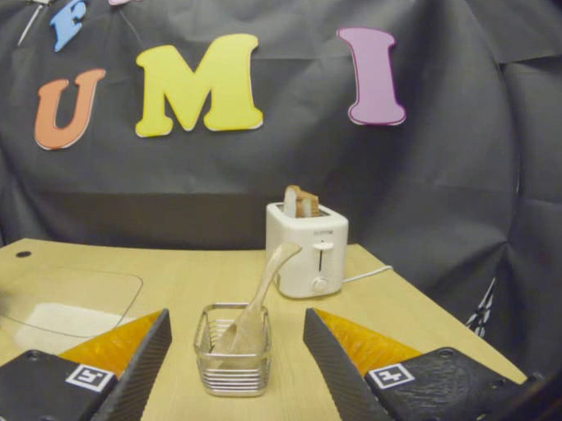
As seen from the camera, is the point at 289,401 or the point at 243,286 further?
the point at 243,286

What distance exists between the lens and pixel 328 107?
604mm

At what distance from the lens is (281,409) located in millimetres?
201

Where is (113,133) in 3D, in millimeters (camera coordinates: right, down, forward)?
(-469, -261, 645)

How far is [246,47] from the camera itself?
595 millimetres

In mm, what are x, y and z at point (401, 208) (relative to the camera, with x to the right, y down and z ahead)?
(326, -9, 675)

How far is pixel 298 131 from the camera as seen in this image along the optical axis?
0.623 meters

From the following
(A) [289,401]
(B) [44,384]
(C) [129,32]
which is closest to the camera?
(B) [44,384]

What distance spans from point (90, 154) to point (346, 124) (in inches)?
28.60

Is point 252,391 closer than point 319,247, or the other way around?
point 252,391

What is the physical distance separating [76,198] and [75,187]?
1.65 inches

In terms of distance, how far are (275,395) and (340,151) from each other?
578mm

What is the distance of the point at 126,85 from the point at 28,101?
49.2 cm

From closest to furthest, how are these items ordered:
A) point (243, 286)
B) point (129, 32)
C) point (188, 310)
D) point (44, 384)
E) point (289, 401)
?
point (44, 384), point (289, 401), point (188, 310), point (243, 286), point (129, 32)

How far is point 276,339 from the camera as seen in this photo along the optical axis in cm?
33.9

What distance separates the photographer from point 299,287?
456mm

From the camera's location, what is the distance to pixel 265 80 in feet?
1.991

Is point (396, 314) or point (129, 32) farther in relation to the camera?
point (129, 32)

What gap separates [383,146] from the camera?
2.072 ft

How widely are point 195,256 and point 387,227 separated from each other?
51.6cm

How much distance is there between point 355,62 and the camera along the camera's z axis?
0.570 meters

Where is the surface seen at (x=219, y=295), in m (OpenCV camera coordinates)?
(-0.107, 0.175, 0.461)

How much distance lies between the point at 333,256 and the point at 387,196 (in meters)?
0.319
